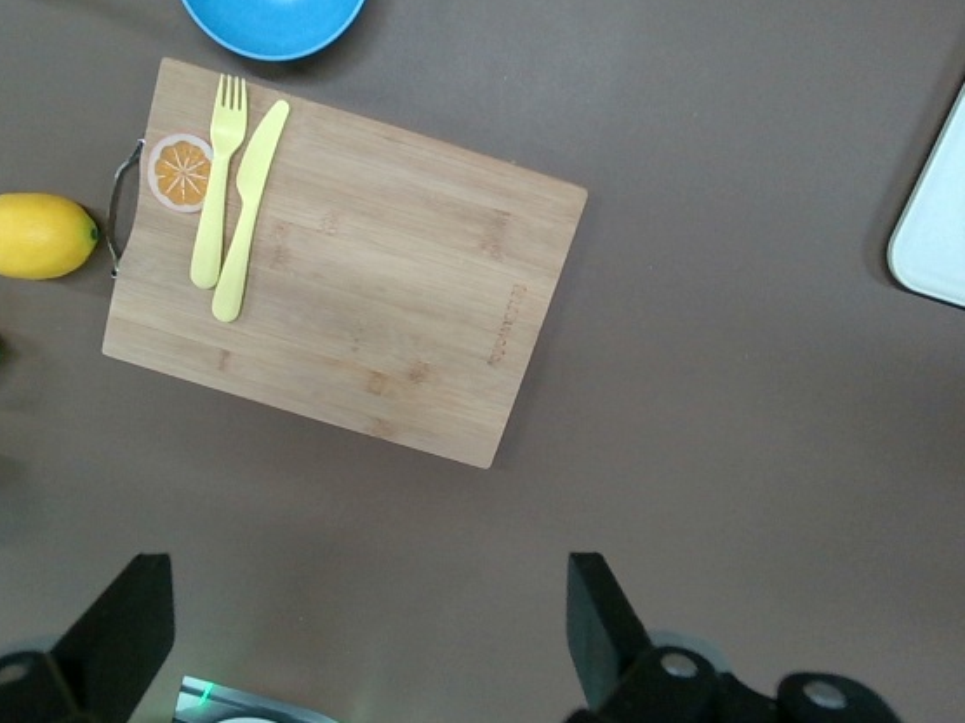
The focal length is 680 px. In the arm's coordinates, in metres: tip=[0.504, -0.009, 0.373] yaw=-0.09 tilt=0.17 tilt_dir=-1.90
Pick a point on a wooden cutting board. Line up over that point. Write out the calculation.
Wooden cutting board: pixel (405, 261)
Where the gripper would land: (419, 272)
Error right in the picture ≈ -0.011 m
Error up in the picture ≈ 0.008 m
Picture right, in the arm's axes = (cos(yaw), sin(yaw)) = (cos(-0.09), sin(-0.09)) = (0.996, -0.090)
Picture up, in the arm's axes = (-sin(yaw), cos(yaw)) = (0.090, 0.996)
Move = error right × picture right + error up × picture up = -0.011 × (0.996, -0.090) + 0.008 × (0.090, 0.996) = (-0.010, 0.009) m
New position = tip + move = (0.504, -0.009) + (-0.010, 0.009) = (0.494, 0.000) m
Length of the move = √((-0.010)² + 0.009²) = 0.013 m
Already lined up (within 0.02 m)? 0.013 < 0.02, so yes
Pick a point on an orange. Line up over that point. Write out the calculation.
Orange: pixel (178, 167)
Where the gripper would land: (419, 272)
Error right in the picture ≈ -0.179 m
Error up in the picture ≈ 0.082 m
Picture right, in the arm's axes = (cos(yaw), sin(yaw)) = (cos(-0.09), sin(-0.09)) = (0.996, -0.090)
Picture up, in the arm's axes = (-sin(yaw), cos(yaw)) = (0.090, 0.996)
Move = error right × picture right + error up × picture up = -0.179 × (0.996, -0.090) + 0.082 × (0.090, 0.996) = (-0.171, 0.098) m
New position = tip + move = (0.504, -0.009) + (-0.171, 0.098) = (0.333, 0.089) m
Length of the move = √((-0.171)² + 0.098²) = 0.197 m
Already lined up (within 0.02 m)? 0.197 ≥ 0.02, so no
